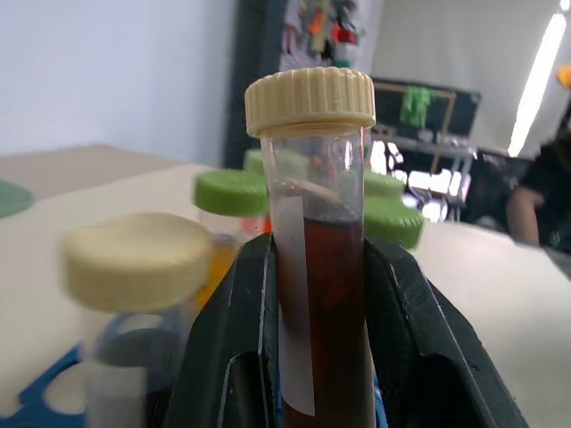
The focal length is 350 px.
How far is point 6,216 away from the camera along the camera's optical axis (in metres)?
0.36

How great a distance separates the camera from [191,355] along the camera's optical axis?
58 millimetres

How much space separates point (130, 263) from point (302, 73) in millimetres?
62

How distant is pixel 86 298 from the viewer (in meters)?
0.09

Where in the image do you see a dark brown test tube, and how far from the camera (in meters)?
[325, 293], 0.082 meters

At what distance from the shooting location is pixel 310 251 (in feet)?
0.27

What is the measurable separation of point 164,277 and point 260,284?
0.04 m

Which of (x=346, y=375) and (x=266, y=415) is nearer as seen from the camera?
(x=266, y=415)

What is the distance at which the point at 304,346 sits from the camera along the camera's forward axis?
86 mm

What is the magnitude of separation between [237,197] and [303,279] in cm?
7.4

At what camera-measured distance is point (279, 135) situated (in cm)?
8.2

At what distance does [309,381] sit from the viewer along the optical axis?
8.7 cm

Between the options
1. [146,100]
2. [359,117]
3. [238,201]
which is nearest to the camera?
[359,117]

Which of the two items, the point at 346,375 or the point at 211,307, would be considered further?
the point at 346,375

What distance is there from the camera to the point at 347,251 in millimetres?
83

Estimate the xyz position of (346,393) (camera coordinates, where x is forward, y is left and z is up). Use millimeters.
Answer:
(86, -15, -44)

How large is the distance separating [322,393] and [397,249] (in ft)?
0.13

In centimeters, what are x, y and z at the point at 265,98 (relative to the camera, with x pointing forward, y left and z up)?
(8.0, 0.5, 2.7)
